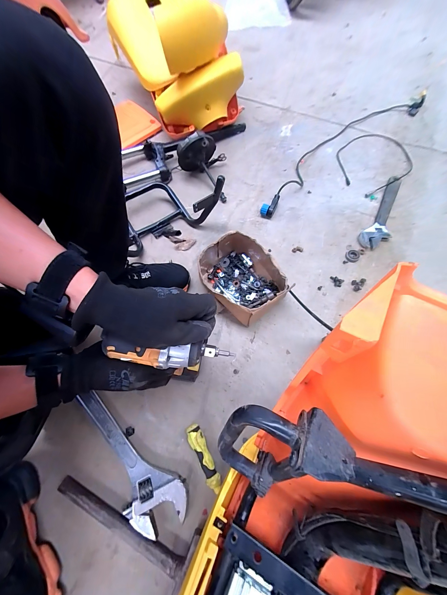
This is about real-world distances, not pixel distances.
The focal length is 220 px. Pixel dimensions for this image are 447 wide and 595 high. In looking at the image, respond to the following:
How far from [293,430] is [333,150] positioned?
0.897 m

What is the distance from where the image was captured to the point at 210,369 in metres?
0.509

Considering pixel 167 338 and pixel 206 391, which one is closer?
pixel 167 338

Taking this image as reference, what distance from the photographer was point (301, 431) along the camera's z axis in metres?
0.193

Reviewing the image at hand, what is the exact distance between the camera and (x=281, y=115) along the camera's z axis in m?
0.861

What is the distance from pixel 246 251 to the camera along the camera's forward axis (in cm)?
60.3

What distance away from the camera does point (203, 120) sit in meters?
0.768

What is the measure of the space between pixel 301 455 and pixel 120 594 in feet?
1.549

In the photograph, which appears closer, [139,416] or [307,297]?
[139,416]

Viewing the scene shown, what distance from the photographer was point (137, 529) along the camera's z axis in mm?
390

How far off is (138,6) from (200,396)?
1.204m

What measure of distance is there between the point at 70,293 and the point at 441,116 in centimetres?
129.7

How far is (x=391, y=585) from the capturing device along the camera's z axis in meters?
0.291

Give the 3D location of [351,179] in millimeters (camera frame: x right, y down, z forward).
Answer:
(411, -379, 718)

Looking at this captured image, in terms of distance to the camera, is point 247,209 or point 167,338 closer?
point 167,338

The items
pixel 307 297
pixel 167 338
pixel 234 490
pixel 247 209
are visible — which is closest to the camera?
pixel 167 338

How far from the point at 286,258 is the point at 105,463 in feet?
2.048

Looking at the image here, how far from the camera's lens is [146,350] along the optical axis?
0.890 ft

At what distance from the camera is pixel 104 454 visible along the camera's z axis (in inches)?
17.91

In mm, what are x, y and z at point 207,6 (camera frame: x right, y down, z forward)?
(-44, -821, 632)

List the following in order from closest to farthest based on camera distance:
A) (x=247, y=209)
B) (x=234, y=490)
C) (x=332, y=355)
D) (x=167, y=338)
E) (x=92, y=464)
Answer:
(x=332, y=355) < (x=167, y=338) < (x=234, y=490) < (x=92, y=464) < (x=247, y=209)

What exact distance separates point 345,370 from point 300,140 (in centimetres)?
87.8

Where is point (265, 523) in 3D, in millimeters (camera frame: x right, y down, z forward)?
(70, 373, 370)
